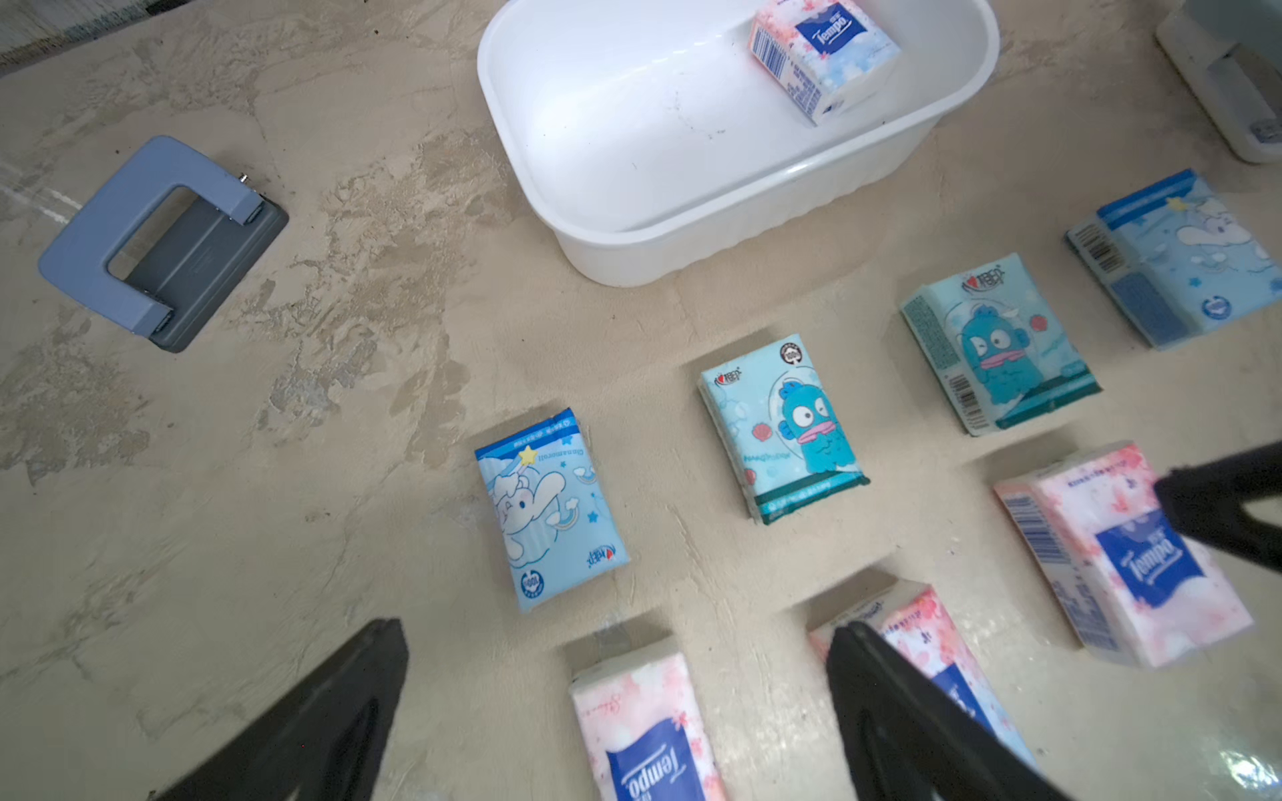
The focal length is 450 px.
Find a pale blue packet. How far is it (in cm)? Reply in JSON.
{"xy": [563, 543], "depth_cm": 19.7}
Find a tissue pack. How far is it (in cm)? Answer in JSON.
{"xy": [1012, 371], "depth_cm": 20.5}
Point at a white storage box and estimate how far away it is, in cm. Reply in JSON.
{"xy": [665, 154], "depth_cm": 27.7}
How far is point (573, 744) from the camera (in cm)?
20.1
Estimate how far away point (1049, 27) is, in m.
0.29
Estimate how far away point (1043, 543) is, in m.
0.20
